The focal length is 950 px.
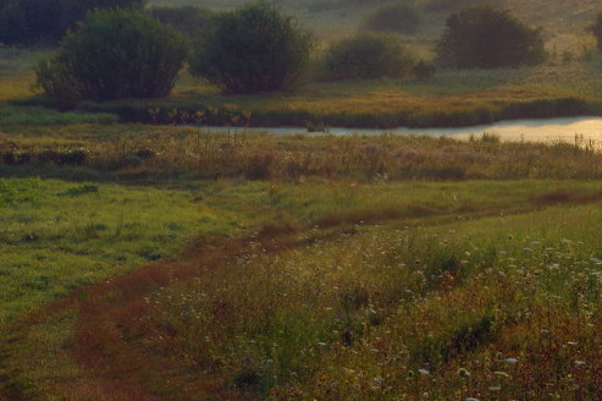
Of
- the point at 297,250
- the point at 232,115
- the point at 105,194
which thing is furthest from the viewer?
the point at 232,115

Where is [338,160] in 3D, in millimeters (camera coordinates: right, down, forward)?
(1462, -1498, 35883)

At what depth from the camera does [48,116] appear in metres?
51.4

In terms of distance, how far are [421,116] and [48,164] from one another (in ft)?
72.3

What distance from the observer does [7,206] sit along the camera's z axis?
1121 inches

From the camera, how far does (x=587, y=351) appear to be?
9.63 meters

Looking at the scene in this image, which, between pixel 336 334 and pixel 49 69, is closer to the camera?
pixel 336 334

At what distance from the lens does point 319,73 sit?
234 ft

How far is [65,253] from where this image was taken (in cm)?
2225

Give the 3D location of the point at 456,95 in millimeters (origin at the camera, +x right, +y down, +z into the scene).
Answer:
(9691, -6520, 58632)

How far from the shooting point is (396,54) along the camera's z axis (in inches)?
2814

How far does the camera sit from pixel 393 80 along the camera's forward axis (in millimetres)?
68388

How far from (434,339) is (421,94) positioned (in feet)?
164

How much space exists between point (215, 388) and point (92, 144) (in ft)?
97.4

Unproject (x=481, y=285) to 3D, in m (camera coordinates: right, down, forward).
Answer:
(2.56, 1.20, 13.33)

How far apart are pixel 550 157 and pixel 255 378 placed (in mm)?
25900

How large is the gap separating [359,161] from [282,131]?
51.2 feet

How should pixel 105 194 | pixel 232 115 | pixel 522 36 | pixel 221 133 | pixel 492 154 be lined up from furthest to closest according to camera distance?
pixel 522 36 → pixel 232 115 → pixel 221 133 → pixel 492 154 → pixel 105 194

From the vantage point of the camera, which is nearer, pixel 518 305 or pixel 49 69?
pixel 518 305

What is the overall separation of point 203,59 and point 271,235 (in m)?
40.8

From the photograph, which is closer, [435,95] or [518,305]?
[518,305]

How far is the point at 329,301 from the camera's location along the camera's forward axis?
1436 cm

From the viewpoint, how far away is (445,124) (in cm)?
5171
